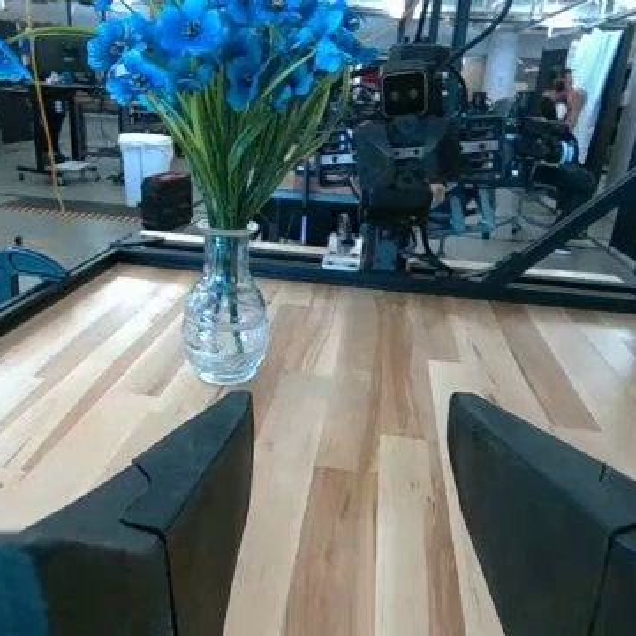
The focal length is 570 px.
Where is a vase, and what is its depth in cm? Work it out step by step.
Location: (225, 310)
Endpoints: (188, 302), (264, 302)
Size in pixels = 264 - 188 = 76 px
True size: about 6.1 cm
Depth = focal length * true size / size in pixels = 570 * 6.1 / 76 = 45.8 cm
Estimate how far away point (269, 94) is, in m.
0.386
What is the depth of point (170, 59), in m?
0.328
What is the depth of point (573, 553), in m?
0.066
